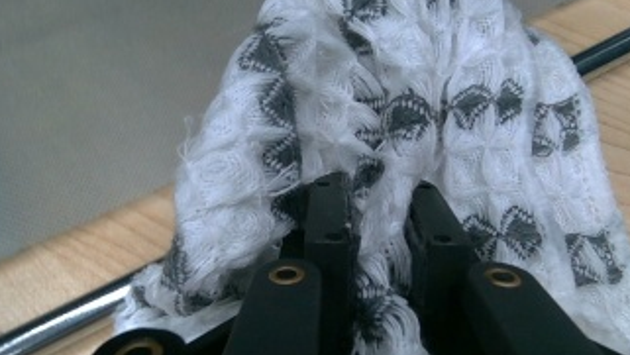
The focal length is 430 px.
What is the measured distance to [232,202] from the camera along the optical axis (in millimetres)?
91

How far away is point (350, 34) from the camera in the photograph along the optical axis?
0.106 metres

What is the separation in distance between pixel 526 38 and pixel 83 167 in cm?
13.5

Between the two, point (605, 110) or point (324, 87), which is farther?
point (605, 110)

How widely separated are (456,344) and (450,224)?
0.073 ft

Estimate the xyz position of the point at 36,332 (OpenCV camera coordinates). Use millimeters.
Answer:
(-71, 40, 110)

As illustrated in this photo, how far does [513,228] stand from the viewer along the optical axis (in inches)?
3.64

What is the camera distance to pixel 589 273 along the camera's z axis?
89mm

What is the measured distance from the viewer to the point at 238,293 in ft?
0.303

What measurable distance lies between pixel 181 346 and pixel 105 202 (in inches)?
3.29

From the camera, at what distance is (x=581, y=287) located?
0.291 ft

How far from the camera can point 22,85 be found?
0.152 meters

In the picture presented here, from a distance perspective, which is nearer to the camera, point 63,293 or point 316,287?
point 316,287

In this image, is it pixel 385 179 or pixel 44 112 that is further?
pixel 44 112

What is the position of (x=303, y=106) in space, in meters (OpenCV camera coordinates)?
(-0.003, -0.016, 0.101)

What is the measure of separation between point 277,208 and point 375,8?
0.183 feet

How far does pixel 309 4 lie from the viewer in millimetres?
107
